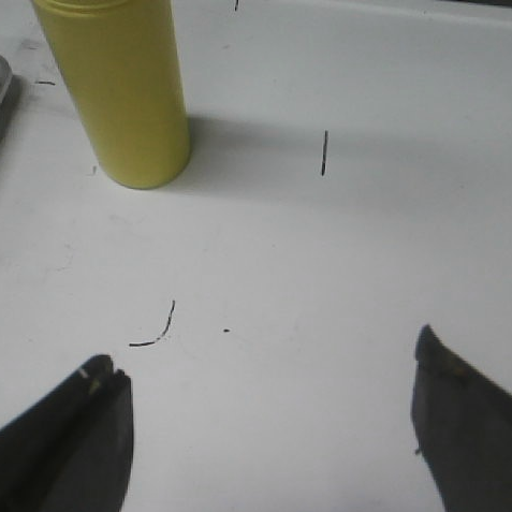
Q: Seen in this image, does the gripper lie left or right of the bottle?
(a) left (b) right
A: b
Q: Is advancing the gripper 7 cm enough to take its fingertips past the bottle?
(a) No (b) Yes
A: a
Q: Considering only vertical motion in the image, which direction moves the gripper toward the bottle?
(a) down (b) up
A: b
